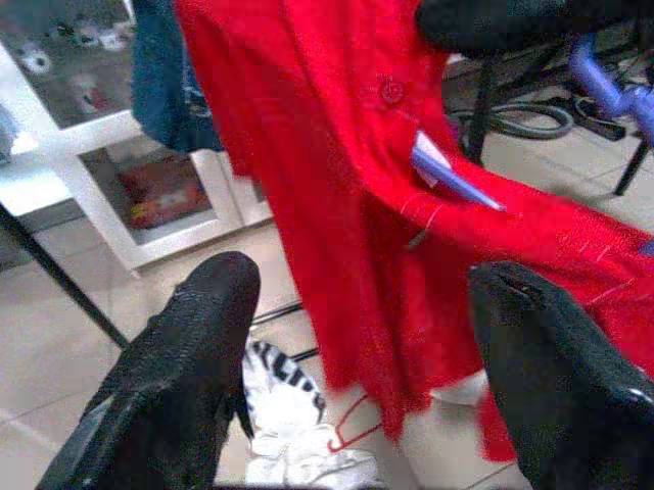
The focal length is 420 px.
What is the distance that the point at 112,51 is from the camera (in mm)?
864

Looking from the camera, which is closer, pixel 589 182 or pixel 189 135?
pixel 189 135

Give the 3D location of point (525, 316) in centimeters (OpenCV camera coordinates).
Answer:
(3.5, 1.3, 7.4)

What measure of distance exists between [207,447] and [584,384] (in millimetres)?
61

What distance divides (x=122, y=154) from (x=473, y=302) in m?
1.090

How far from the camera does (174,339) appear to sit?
0.065 metres

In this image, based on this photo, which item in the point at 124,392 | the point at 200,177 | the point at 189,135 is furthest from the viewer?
the point at 200,177

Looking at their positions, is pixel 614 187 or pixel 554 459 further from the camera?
pixel 614 187

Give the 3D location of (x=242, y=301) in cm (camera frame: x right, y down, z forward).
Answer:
(-1.9, 1.2, 8.9)

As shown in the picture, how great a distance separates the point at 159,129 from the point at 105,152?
0.389 m

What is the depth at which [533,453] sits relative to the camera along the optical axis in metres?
0.071

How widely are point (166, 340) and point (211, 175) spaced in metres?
1.027

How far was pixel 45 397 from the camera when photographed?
922 millimetres

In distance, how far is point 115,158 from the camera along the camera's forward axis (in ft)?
3.318

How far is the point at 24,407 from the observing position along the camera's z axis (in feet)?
2.995

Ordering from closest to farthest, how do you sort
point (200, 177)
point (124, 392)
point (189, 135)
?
point (124, 392)
point (189, 135)
point (200, 177)

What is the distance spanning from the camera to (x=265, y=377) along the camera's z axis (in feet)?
2.755

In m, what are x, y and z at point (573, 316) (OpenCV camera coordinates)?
(0.041, 0.012, 0.069)

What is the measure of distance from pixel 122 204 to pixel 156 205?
0.098 m

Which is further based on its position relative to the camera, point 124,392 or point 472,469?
point 472,469

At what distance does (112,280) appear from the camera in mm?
1149

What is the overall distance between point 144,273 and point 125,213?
179 mm

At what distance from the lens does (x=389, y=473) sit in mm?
744
